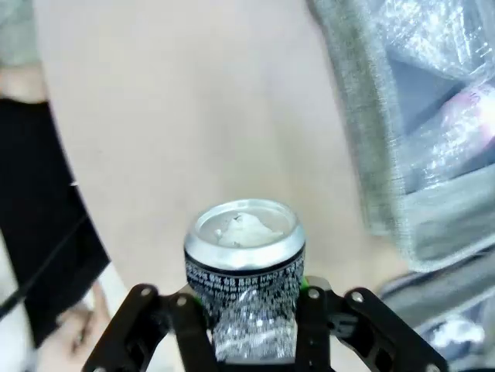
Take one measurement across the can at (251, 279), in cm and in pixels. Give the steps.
Real size ≈ 4.7 cm
Opposite edges: (187, 279), (302, 279)
Size in the image = 302 - 187 = 115 px
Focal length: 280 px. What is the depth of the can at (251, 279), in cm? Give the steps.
Distance = focal length · real size / size in the image = 280 · 4.7 / 115 = 11.4 cm
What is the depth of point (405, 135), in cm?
22.8
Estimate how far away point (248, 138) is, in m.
0.245
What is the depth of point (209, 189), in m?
0.261
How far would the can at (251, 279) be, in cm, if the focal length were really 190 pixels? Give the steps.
Distance = focal length · real size / size in the image = 190 · 4.7 / 115 = 7.8 cm
